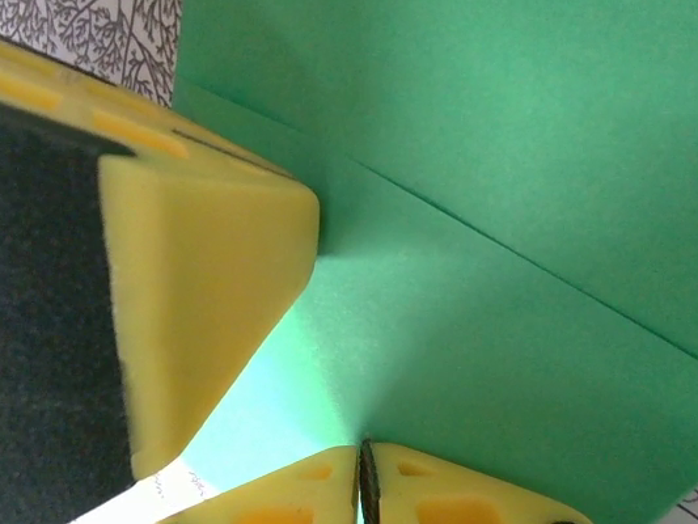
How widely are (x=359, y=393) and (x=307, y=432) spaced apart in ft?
0.058

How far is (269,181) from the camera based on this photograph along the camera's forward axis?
0.066 meters

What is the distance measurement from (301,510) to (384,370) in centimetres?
2.5

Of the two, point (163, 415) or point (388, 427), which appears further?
point (388, 427)

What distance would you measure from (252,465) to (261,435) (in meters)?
0.010

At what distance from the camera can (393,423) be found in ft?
0.283

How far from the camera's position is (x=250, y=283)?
0.062 metres

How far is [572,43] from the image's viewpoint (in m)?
0.055

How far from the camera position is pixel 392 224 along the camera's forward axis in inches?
2.93

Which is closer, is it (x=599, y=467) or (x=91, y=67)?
(x=599, y=467)

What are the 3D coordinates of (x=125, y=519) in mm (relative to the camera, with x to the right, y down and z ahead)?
(-69, 80, 157)

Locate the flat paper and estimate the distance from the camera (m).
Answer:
(527,220), 0.064 m

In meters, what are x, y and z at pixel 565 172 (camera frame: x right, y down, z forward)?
(0.025, -0.011, 0.060)

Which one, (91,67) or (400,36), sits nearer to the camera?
(400,36)

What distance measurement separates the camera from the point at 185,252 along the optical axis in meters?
0.049

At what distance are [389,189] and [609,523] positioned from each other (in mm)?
57

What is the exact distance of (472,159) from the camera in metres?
0.065

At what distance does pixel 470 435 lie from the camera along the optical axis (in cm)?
7.9
